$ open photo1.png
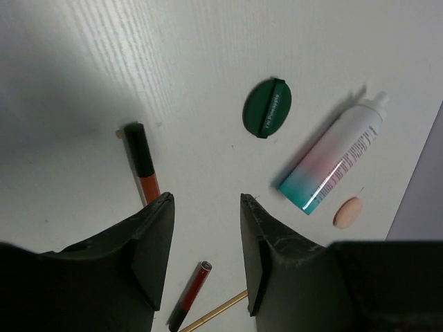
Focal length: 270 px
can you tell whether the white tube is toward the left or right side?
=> Right
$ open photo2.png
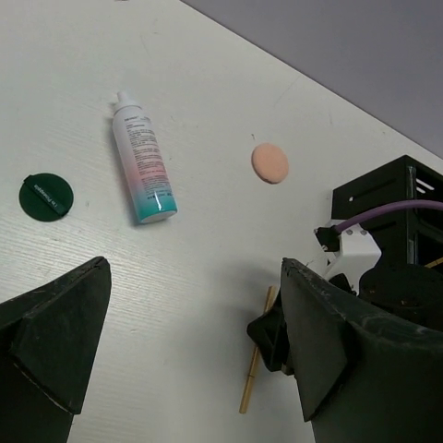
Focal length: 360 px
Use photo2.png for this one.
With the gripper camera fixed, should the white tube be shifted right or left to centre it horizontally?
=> Right
